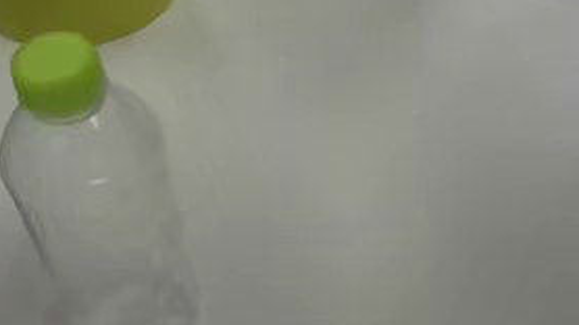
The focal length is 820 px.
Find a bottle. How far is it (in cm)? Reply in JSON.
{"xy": [101, 221], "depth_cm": 32.7}
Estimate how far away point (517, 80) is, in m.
0.60
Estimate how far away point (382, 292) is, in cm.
48.4
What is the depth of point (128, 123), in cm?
31.9
